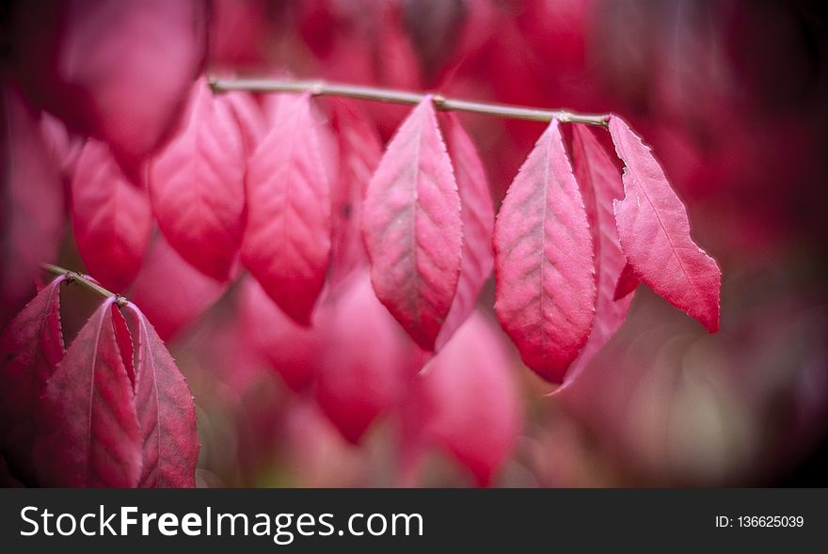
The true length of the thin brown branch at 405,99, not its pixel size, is eight centimetres.
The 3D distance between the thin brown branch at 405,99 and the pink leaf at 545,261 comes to five centimetres.
